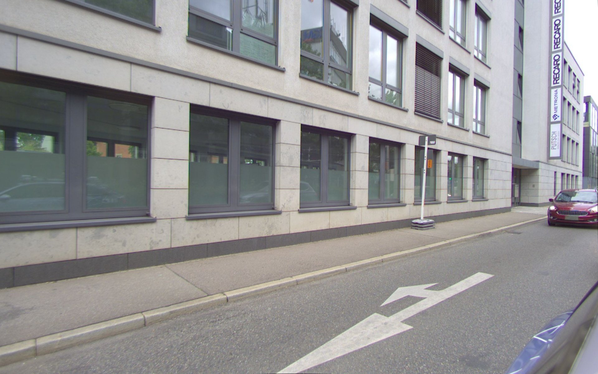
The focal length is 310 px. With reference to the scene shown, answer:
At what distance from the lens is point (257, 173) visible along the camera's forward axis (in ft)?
22.4

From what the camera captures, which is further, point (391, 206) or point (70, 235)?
point (391, 206)

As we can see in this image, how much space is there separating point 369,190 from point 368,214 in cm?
81

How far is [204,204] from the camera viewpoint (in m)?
5.98

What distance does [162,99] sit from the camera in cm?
528

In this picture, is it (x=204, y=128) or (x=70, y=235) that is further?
(x=204, y=128)

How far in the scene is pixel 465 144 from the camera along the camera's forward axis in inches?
538

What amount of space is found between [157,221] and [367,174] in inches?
232

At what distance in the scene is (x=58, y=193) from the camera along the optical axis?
456 centimetres

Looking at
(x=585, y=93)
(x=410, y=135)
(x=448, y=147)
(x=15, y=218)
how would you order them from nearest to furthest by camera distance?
(x=15, y=218) < (x=410, y=135) < (x=448, y=147) < (x=585, y=93)

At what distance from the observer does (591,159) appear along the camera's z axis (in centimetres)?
4101

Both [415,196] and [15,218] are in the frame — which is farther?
[415,196]

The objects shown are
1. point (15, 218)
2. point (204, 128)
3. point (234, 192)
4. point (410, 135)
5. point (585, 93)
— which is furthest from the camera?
point (585, 93)

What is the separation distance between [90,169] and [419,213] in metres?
9.90

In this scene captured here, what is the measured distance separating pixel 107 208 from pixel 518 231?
12.3m

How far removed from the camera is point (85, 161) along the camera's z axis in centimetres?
476

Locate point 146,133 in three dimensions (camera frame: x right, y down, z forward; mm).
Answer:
(-2548, -830, 5317)

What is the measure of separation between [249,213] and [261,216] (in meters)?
0.34

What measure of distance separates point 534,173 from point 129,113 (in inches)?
1058

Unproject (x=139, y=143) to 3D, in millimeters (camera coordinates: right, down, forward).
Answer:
(-2645, -652, 5268)

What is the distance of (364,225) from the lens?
29.4 ft

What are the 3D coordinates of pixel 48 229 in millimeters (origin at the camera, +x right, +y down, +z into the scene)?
(-3436, 620, 4306)

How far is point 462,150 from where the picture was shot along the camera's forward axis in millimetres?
13399
